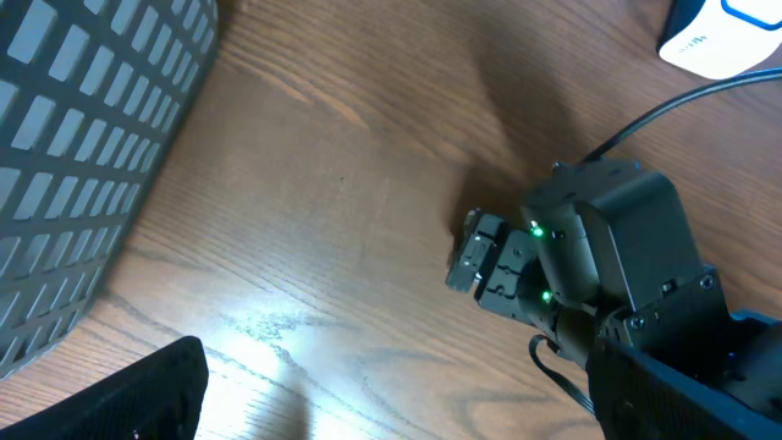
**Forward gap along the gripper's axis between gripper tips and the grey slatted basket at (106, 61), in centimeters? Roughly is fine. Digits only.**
16

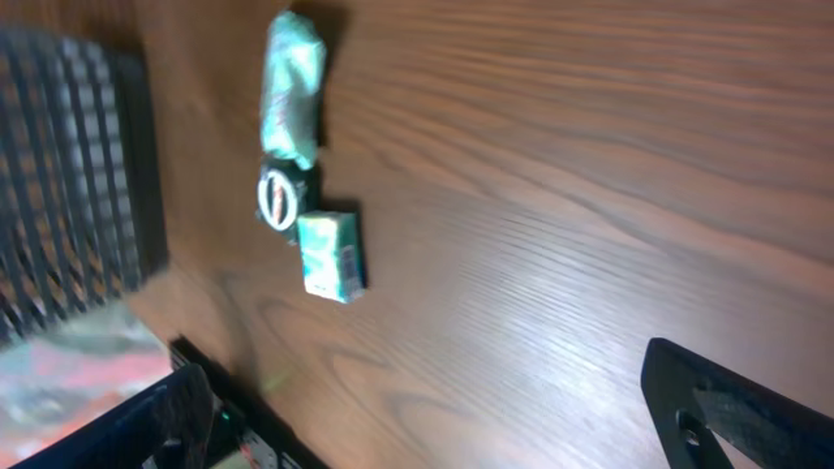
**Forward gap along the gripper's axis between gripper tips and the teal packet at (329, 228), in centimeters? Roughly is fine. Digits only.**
25

